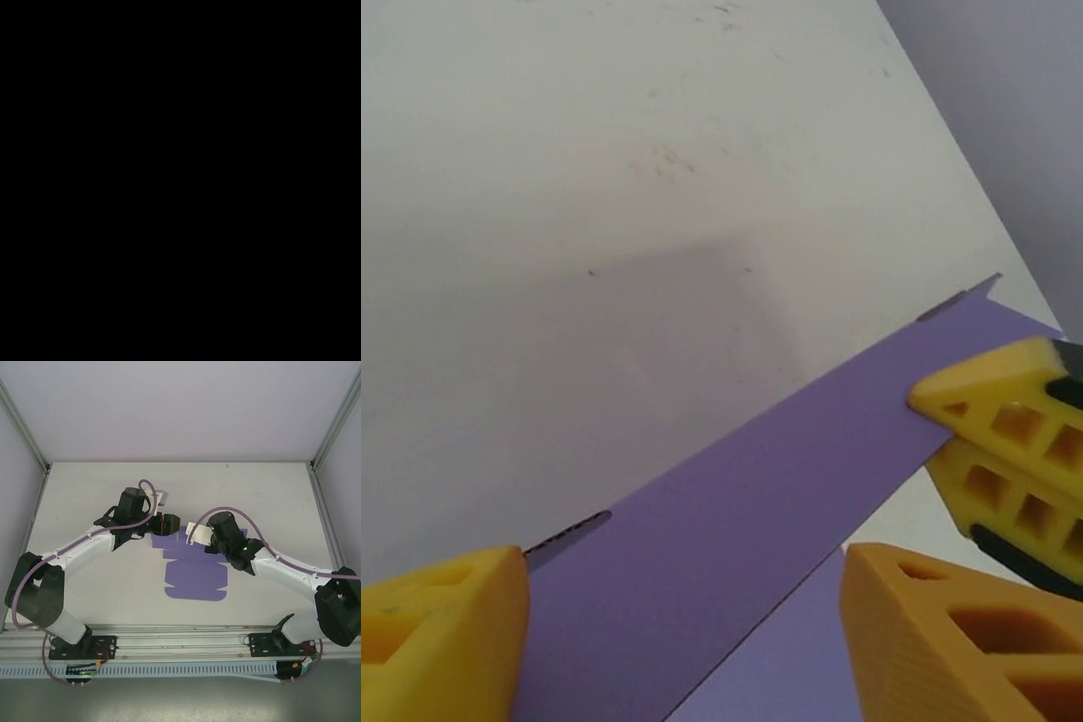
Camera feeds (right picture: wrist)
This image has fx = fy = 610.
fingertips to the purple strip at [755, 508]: 4 cm.
